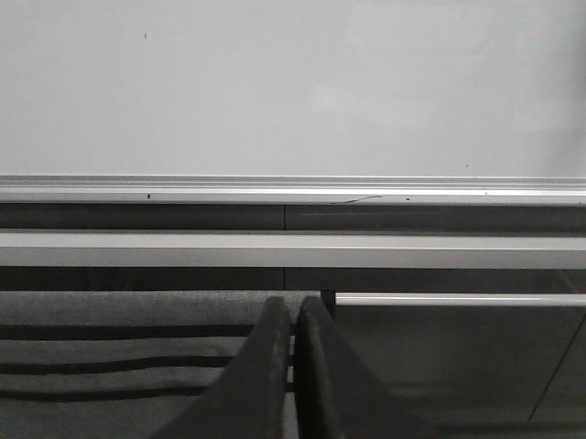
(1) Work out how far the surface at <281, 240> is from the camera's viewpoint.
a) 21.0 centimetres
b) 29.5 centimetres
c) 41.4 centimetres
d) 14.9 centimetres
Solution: b
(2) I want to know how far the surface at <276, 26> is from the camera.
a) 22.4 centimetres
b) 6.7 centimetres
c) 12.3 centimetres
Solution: a
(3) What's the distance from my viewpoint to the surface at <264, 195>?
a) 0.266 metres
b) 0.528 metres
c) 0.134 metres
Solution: a
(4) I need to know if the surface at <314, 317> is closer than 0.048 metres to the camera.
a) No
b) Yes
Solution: a
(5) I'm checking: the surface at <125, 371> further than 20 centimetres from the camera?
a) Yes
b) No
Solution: a
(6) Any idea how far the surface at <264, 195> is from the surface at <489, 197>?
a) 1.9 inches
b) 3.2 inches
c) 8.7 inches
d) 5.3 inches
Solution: d
